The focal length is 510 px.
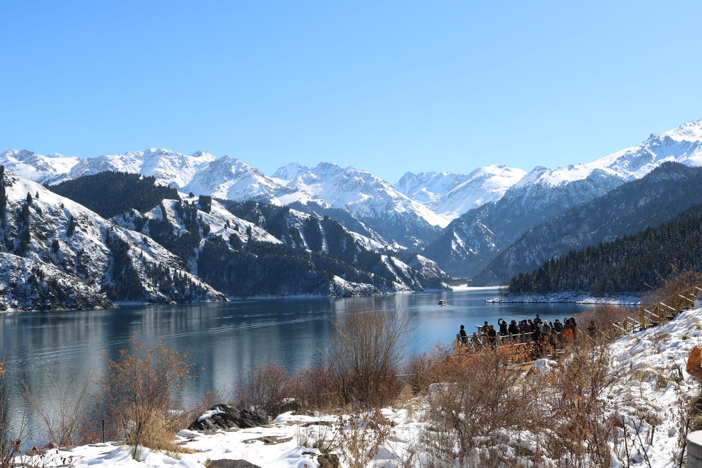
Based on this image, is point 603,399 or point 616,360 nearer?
point 603,399

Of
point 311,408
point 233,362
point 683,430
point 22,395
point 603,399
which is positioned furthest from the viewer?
point 233,362

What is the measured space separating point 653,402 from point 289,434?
10.2 meters

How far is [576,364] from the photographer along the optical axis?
14.3m

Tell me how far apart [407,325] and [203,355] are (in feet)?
182

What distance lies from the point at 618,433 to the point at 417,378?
50.1ft

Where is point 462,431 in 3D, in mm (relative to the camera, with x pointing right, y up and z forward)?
(2761, -4885, 12727)

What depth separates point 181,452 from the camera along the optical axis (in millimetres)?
12625

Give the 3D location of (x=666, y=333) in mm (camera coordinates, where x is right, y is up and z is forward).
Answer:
(13094, -4148, 21375)

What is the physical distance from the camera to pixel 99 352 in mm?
75625

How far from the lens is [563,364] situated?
16188 millimetres

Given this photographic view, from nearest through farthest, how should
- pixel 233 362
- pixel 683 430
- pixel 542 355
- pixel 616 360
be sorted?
pixel 683 430
pixel 616 360
pixel 542 355
pixel 233 362

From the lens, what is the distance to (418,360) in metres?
37.3

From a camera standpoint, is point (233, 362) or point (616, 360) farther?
point (233, 362)

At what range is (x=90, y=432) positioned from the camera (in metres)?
33.2

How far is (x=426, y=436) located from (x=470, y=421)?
1.25 meters

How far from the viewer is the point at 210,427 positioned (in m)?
17.5

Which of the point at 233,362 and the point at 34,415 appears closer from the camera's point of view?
the point at 34,415

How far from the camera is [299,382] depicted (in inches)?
1538

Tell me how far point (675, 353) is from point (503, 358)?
7807 mm

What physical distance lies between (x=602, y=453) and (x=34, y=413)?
145 feet

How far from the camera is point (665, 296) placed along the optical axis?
49.5 metres

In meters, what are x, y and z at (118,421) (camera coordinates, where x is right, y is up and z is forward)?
(-10.27, -8.25, 22.69)
